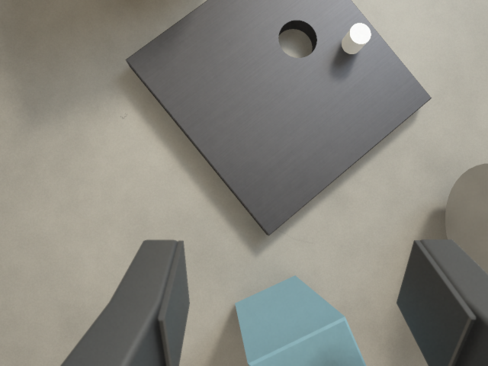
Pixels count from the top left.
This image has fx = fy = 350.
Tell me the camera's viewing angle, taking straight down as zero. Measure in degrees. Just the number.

6

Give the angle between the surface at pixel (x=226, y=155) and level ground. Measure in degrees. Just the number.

0

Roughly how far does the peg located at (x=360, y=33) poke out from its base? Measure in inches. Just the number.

0.5

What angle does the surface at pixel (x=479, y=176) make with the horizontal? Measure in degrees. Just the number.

90

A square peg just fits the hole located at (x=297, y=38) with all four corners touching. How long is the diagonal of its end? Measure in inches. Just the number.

0.9

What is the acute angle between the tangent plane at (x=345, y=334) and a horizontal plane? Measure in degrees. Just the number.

0

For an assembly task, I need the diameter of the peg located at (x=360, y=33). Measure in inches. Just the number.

0.4

